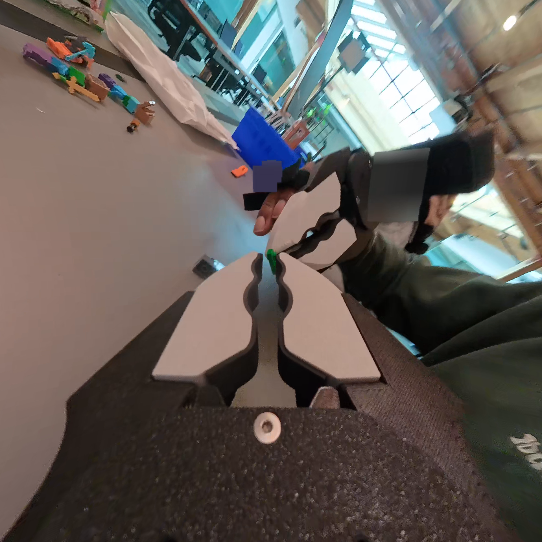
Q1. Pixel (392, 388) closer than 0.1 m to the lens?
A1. Yes

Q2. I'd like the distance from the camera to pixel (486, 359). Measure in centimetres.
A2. 26.7 cm

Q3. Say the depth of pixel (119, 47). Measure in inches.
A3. 15.3 in

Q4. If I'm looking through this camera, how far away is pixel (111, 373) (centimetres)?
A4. 6.3 cm

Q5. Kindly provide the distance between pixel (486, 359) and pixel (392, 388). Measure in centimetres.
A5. 31.0 cm

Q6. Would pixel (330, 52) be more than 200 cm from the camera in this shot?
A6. No

